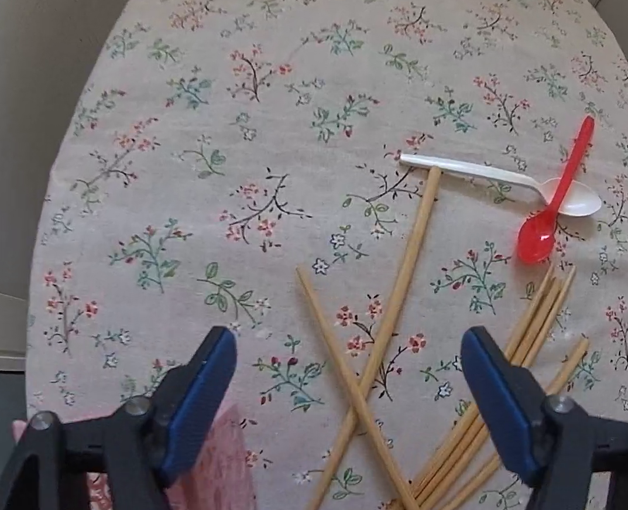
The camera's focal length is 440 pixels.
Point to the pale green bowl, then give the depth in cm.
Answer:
Not in view.
Give the pixel coordinates of a white spoon.
Answer:
(487, 175)
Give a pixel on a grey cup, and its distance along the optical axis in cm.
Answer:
Grey cup not visible.
Where in the image can you see a floral tablecloth?
Answer:
(276, 76)
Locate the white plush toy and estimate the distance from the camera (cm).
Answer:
White plush toy not visible.
